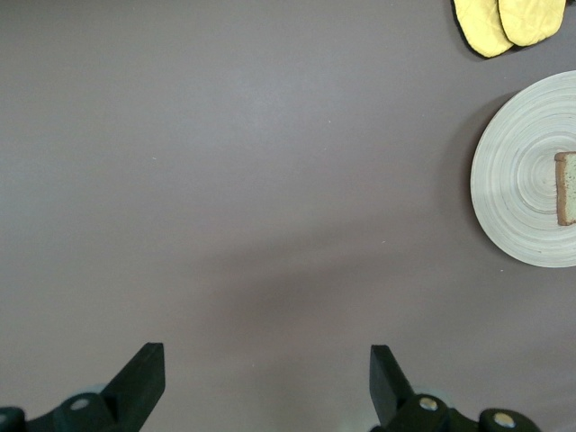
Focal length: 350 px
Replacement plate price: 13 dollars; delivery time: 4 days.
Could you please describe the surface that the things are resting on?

A plain, smooth grey surface

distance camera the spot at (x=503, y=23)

50 centimeters

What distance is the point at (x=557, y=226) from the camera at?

57 centimeters

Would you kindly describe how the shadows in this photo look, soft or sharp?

Mostly soft and diffuse

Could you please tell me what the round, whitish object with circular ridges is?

A plate

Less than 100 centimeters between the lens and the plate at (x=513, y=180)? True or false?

true

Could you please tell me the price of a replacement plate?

The price of a replacement plate is 13 dollars.

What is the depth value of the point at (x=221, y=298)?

59 centimeters

